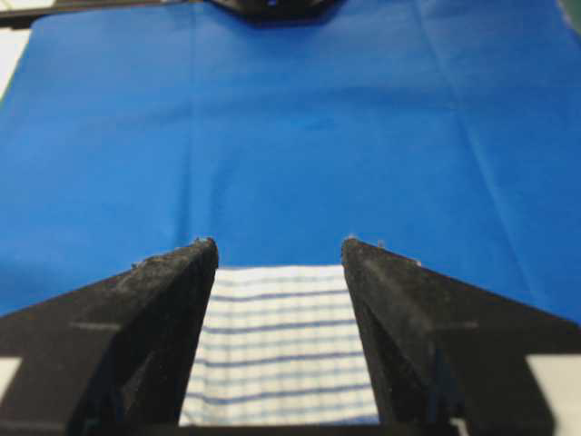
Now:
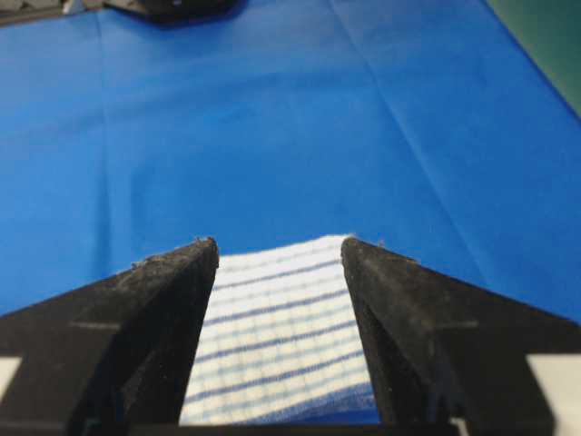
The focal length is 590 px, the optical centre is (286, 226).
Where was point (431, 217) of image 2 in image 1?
[496, 249]
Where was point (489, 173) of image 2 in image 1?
[559, 212]
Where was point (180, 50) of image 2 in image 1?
[269, 51]
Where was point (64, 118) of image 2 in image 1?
[156, 107]
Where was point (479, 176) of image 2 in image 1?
[548, 213]
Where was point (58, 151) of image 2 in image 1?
[149, 139]
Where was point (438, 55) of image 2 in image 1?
[522, 84]
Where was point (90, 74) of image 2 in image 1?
[182, 66]
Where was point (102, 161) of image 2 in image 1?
[188, 153]
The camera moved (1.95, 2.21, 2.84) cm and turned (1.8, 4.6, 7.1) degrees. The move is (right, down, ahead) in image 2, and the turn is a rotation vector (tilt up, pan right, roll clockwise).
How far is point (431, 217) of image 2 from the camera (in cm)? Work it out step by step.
Match in image 1: (496, 249)
Lens distortion: small
Corrected for the turn = (496, 249) rotated by (-1.8, -4.6, -7.1) degrees = (447, 244)
Disparity in y = 244 - 217 = 27 px
Pixels from centre = 244 - 226 = 18 px
Depth = (focal length × move down - pixels from centre × move ahead) / disparity = (590 × 2.21 - 18 × 2.84) / 27 = (1303.9 - 51.12) / 27 = 1252.78 / 27 = 46.4 cm
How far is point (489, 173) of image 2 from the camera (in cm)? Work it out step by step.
Match in image 1: (559, 212)
Lens distortion: small
Corrected for the turn = (559, 212) rotated by (-1.8, -4.6, -7.1) degrees = (501, 201)
Disparity in y = 201 - 173 = 28 px
Pixels from centre = 201 - 226 = -25 px
Depth = (focal length × move down - pixels from centre × move ahead) / disparity = (590 × 2.21 - (-25) × 2.84) / 28 = (1303.9 - (-71)) / 28 = 1374.9 / 28 = 49.1 cm
